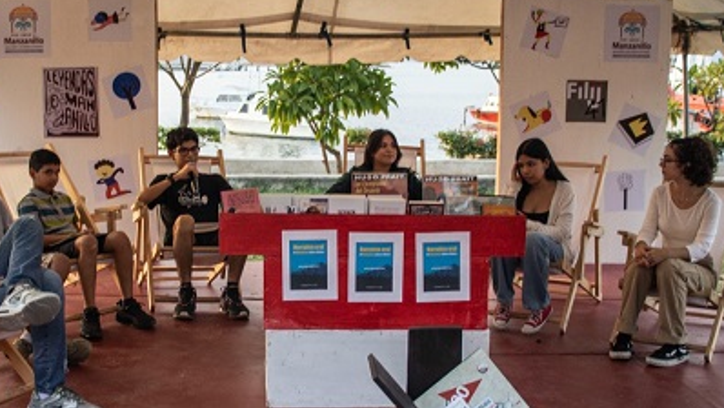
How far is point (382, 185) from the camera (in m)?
4.21
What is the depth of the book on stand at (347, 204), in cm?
378.9
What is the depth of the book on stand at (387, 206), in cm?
380.1
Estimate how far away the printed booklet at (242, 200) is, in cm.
376.6
